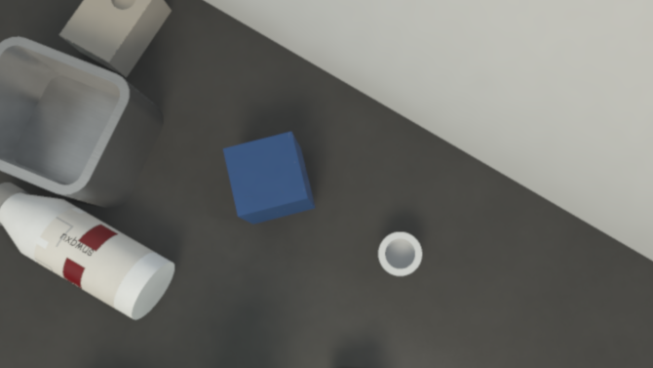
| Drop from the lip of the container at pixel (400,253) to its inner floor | 17 mm |
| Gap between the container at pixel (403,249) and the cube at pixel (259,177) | 60 mm |
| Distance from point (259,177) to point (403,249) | 123 mm |
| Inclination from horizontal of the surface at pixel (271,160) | 0° |
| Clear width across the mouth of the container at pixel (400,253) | 22 mm |
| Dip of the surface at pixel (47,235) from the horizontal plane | 0° |
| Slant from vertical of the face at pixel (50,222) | 68° |
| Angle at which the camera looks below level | 79° |
